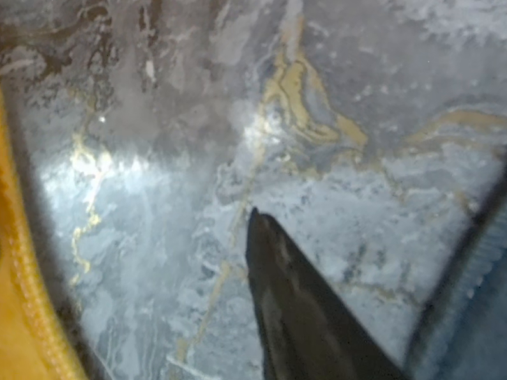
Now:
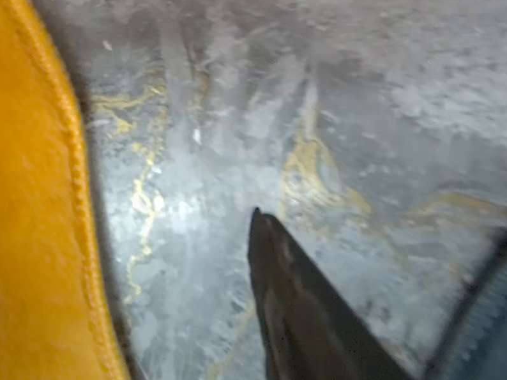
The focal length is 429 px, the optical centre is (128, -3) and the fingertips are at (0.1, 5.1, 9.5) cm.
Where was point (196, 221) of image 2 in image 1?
[154, 177]
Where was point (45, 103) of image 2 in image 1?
out of view
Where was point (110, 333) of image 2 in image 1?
[53, 324]
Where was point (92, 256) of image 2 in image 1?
[21, 237]
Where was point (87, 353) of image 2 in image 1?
[25, 351]
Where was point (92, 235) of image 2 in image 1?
[19, 210]
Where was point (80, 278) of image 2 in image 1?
[8, 267]
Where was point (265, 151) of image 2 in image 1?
[237, 81]
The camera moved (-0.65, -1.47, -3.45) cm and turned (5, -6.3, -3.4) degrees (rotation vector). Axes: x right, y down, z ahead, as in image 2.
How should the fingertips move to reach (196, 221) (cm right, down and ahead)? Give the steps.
Match in image 1: (154, 177)
Lens distortion: small
With the camera's turn undone = (154, 177) rotated by (-5, 6.3, 3.4) degrees = (191, 228)
Parallax in y = 228 - 221 = 7 px, too small to triangulate
Depth by eye ≈ 13.6 cm
Right of the camera ≈ 2.2 cm
Down from the camera ≈ 6.6 cm
From the fingertips = (right, down, depth) - fingertips = (2.2, 6.6, 13.6) - (0.1, 5.1, 9.5) = (2.1, 1.5, 4.1) cm
Would closing now pinch that exact spot? no
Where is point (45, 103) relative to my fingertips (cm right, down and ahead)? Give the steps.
Match in image 1: out of view, so can't triangulate
Depth by eye ≈ 12.7 cm
Right of the camera ≈ -2.4 cm
Down from the camera ≈ 2.9 cm
From the fingertips = (right, down, depth) - fingertips = (-2.4, 2.9, 12.7) - (0.1, 5.1, 9.5) = (-2.5, -2.2, 3.2) cm
Would closing now pinch that exact spot? no
